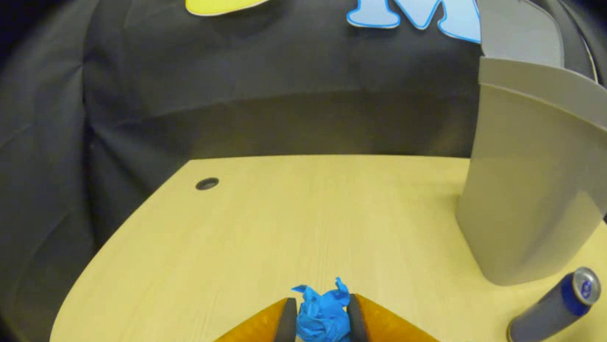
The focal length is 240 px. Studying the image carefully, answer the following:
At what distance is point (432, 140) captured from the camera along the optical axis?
55.0 centimetres

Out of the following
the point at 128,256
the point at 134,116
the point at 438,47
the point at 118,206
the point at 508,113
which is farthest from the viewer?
the point at 118,206

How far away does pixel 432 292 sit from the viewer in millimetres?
219

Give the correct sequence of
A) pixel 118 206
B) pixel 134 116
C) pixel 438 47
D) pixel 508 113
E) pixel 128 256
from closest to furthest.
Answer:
1. pixel 508 113
2. pixel 128 256
3. pixel 438 47
4. pixel 134 116
5. pixel 118 206

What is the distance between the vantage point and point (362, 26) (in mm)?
424

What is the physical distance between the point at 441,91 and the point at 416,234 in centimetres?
41.6

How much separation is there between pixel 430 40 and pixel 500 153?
394 millimetres

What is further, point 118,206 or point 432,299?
point 118,206

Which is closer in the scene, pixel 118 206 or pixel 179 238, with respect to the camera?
pixel 179 238

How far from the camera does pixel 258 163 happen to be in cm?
60.8

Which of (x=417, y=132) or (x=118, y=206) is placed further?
(x=118, y=206)

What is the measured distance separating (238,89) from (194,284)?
0.47 m

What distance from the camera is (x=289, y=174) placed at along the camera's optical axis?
540 mm

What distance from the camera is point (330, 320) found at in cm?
10.2

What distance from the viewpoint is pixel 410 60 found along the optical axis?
45.2 cm

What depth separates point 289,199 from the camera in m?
0.45

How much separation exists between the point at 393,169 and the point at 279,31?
45.0 centimetres

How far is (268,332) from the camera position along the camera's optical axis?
0.279ft

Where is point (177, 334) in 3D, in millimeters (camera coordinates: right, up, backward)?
(-159, -215, -186)

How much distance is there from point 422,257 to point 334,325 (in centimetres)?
23.3

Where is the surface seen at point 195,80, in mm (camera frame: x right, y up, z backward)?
(-275, 265, -516)

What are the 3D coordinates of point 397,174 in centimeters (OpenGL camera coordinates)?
(20.9, -0.5, -49.6)

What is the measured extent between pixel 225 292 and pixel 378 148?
0.50 metres
